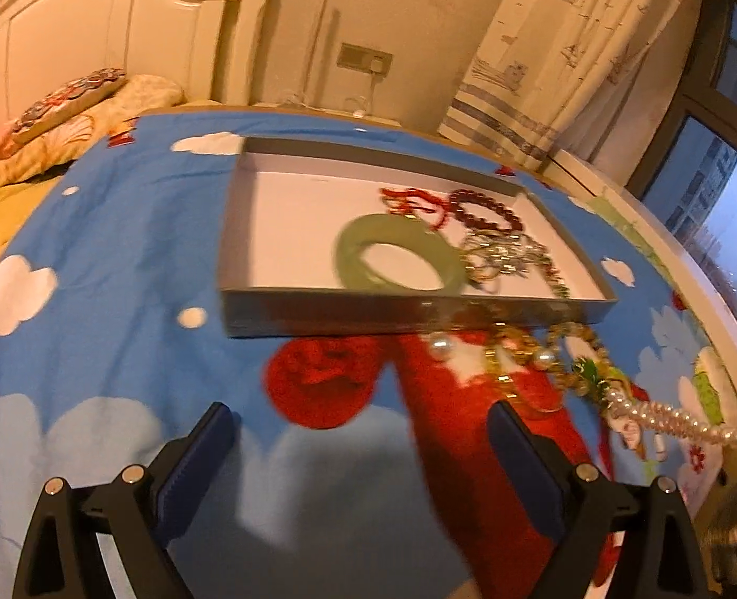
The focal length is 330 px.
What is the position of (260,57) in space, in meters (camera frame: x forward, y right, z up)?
(0.783, -0.334, 0.777)

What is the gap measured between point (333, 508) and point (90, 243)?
7.93 inches

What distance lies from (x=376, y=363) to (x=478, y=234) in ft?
0.523

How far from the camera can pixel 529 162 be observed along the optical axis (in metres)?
0.642

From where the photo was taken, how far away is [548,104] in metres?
0.570

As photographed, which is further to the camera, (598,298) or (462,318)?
(598,298)

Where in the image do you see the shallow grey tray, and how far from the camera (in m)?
[309,313], 0.138 m

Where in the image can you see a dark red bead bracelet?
(486,215)

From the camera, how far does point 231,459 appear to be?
0.335ft

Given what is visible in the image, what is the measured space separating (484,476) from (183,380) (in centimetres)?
13.7

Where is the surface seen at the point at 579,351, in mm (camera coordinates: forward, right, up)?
(204, 157, -36)

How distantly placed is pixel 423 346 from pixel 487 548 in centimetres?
10.5

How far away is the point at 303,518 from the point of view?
0.095m

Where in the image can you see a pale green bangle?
(396, 258)

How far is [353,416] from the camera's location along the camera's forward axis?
130 millimetres

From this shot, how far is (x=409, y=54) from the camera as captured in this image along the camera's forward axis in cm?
86.2

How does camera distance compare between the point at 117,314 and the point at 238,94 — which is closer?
the point at 117,314

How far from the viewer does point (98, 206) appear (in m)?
0.168

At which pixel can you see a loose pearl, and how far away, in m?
(440, 347), 0.163 m

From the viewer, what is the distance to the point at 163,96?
645mm
